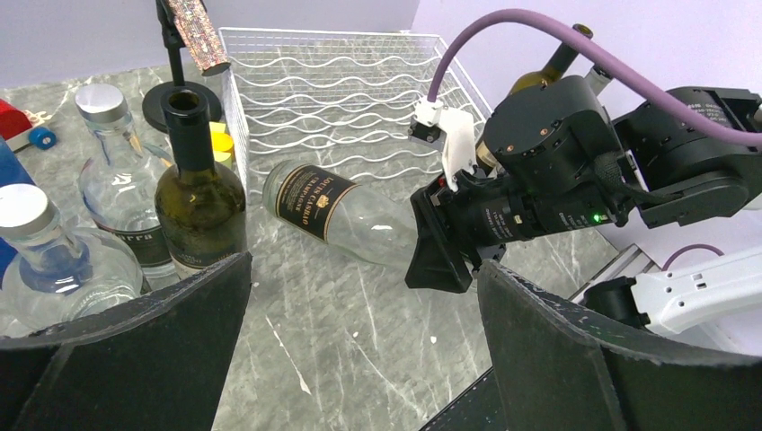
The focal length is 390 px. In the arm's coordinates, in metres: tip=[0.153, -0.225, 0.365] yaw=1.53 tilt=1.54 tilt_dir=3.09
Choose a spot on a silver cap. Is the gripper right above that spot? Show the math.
Silver cap: at (99, 98)
Where the gripper would land: (278, 421)
Gap right in the image ≈ -0.191 m
Gap up in the image ≈ 0.177 m
Image right, in the arm's axes = (cos(yaw), sin(yaw)) = (cos(1.53), sin(1.53)) = (0.041, 0.999)
Image up, in the arm's axes = (-sin(yaw), cos(yaw)) = (-0.999, 0.041)
Move = gap right × image right + gap up × image up = -0.191 × (0.041, 0.999) + 0.177 × (-0.999, 0.041) = (-0.185, -0.184) m
Goal = tip + move = (0.153, -0.225) + (-0.185, -0.184) = (-0.032, -0.409) m
Distance to move = √((-0.185)² + (-0.184)²) = 0.261 m
Lined up (within 0.02 m)? 0.261 ≥ 0.02, so no
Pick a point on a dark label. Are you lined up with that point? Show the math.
Dark label: at (313, 189)
Where the gripper would land: (278, 421)
Gap right in the image ≈ -0.010 m, ignoring height (the point only appears right of the landing spot because of the viewpoint)
Gap up in the image ≈ 0.208 m
Image right, in the arm's axes = (cos(yaw), sin(yaw)) = (cos(1.53), sin(1.53)) = (0.041, 0.999)
Image up, in the arm's axes = (-sin(yaw), cos(yaw)) = (-0.999, 0.041)
Move = gap right × image right + gap up × image up = -0.010 × (0.041, 0.999) + 0.208 × (-0.999, 0.041) = (-0.208, -0.001) m
Goal = tip + move = (0.153, -0.225) + (-0.208, -0.001) = (-0.055, -0.226) m
Distance to move = √((-0.208)² + (-0.001)²) = 0.208 m
Lined up (within 0.02 m)? 0.208 ≥ 0.02, so no
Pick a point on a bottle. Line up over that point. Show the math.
Bottle: at (199, 190)
Where the gripper would land: (278, 421)
Gap right in the image ≈ -0.103 m
Gap up in the image ≈ 0.127 m
Image right, in the arm's axes = (cos(yaw), sin(yaw)) = (cos(1.53), sin(1.53)) = (0.041, 0.999)
Image up, in the arm's axes = (-sin(yaw), cos(yaw)) = (-0.999, 0.041)
Move = gap right × image right + gap up × image up = -0.103 × (0.041, 0.999) + 0.127 × (-0.999, 0.041) = (-0.131, -0.098) m
Goal = tip + move = (0.153, -0.225) + (-0.131, -0.098) = (0.022, -0.323) m
Distance to move = √((-0.131)² + (-0.098)²) = 0.164 m
Lined up to begin with (within 0.02 m)? 0.164 ≥ 0.02, so no
